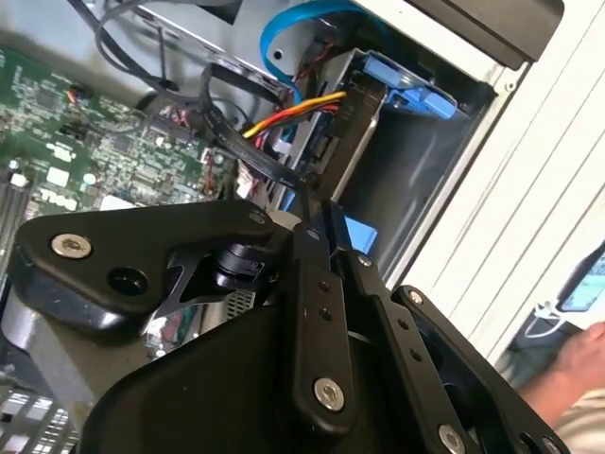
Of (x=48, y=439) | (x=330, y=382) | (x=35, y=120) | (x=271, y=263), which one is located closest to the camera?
(x=330, y=382)

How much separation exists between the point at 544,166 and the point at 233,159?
0.317 metres

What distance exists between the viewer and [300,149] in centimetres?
19.2

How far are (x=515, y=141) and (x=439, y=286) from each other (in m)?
0.168

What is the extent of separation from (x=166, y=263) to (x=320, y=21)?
0.154 metres

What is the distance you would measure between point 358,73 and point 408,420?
0.504 ft

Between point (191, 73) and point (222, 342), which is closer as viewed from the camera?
point (222, 342)

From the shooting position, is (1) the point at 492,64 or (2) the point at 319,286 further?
(1) the point at 492,64

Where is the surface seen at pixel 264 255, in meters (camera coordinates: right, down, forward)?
(-0.011, 0.008, 0.107)

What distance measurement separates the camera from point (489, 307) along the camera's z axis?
43.2 centimetres

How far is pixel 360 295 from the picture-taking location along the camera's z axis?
104mm

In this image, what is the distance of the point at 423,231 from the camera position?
0.190m

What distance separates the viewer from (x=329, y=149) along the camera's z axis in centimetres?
18.6

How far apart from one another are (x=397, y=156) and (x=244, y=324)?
0.195 m

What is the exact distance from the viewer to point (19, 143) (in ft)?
0.929

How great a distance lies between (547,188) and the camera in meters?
0.393

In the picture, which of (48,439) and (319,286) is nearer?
(319,286)

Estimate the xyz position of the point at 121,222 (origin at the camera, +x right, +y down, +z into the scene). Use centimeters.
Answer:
(-4.0, -0.1, 8.2)

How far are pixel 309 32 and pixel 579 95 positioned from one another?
1.010 feet

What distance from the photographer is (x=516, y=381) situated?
0.717m

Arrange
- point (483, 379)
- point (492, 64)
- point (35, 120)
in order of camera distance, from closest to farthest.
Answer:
point (483, 379) < point (492, 64) < point (35, 120)

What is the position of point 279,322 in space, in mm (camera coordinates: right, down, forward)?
(-5, 22, 86)

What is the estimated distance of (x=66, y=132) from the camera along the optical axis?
0.934 feet
